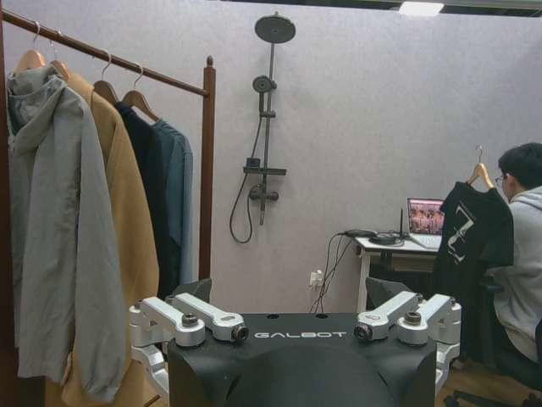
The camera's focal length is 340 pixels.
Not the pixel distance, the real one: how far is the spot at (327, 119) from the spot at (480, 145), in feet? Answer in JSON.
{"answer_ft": 3.4}
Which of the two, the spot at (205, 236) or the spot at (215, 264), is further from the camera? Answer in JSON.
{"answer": "spot at (215, 264)"}
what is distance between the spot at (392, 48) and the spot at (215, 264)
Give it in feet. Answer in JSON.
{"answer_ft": 6.1}
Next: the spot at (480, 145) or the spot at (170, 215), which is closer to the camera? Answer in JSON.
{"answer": "spot at (170, 215)"}
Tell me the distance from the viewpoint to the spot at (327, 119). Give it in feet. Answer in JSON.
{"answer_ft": 7.3}
